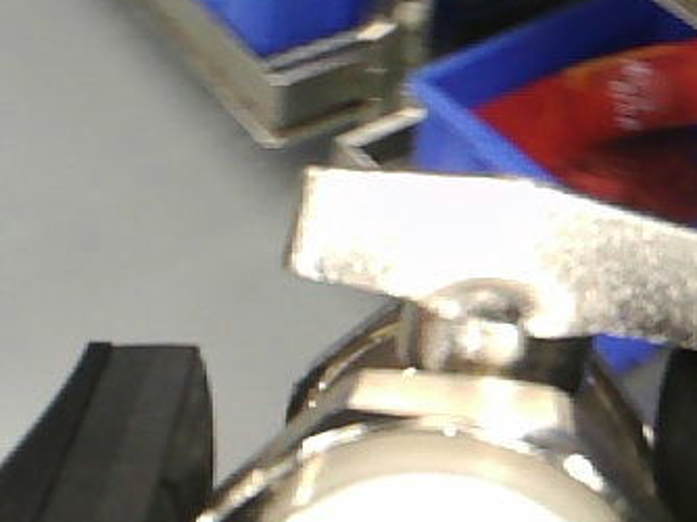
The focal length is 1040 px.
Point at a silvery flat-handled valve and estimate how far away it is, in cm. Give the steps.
Pixel: (539, 262)
Edge pixels: (508, 328), (516, 180)
Size in pixels = sqrt((516 - 508)^2 + (328 - 180)^2) = 148 px
True size ≈ 1.5 cm
Distance from the camera = focal length * true size / size in pixels = 1040 * 1.5 / 148 = 10.5 cm
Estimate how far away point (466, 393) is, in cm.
10.5
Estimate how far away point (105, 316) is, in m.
1.400
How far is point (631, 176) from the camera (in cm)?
126.2
